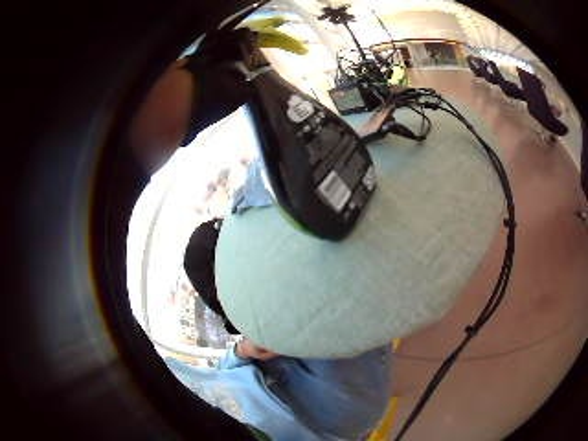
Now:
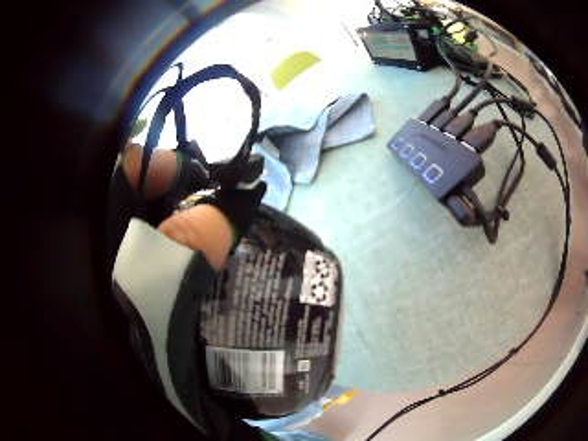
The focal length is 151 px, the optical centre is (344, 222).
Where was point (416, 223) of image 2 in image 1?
[382, 158]
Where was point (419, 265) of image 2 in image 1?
[390, 173]
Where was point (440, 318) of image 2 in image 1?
[420, 194]
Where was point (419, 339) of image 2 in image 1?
[415, 214]
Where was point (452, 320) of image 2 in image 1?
[431, 192]
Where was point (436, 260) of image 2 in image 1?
[400, 168]
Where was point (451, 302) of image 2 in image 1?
[421, 182]
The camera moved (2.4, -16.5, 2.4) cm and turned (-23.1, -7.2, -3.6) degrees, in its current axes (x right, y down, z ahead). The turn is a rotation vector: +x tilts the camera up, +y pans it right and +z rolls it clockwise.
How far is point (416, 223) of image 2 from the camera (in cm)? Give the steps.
Same point in image 1: (382, 158)
Lens distortion: small
With the camera's turn undone = (382, 158) rotated by (23.1, 7.2, 3.6) degrees = (428, 63)
Parallax in y = 63 - 223 = -160 px
Pixels from centre = 63 - 222 = -159 px
Depth = (focal length × move down - pixels from centre × move ahead) / parallax = (151 × (-16.5) - (-159) × 2.4) / (-160) = (-2491.5 - (-381.6)) / (-160) = -2109.9 / (-160) = 13.2 cm
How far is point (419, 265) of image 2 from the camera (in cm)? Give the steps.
Same point in image 1: (390, 173)
Lens distortion: too large to triangulate
Depth ≈ 11.6 cm
